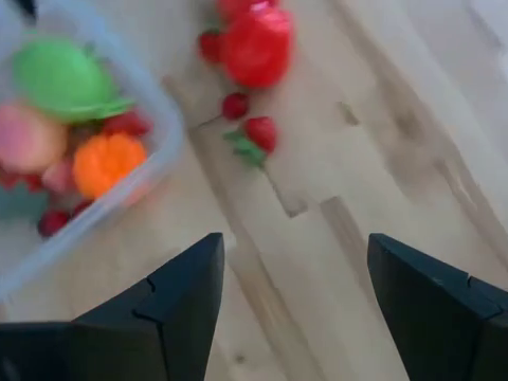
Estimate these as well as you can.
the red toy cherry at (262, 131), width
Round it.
3 centimetres
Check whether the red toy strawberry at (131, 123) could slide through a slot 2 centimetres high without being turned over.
No
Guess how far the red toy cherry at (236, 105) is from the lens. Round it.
27 centimetres
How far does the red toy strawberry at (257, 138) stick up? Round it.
3 centimetres
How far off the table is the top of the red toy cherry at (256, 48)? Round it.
6 centimetres
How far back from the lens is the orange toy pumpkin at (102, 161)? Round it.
24 centimetres
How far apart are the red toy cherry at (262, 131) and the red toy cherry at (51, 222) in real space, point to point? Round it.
17 centimetres
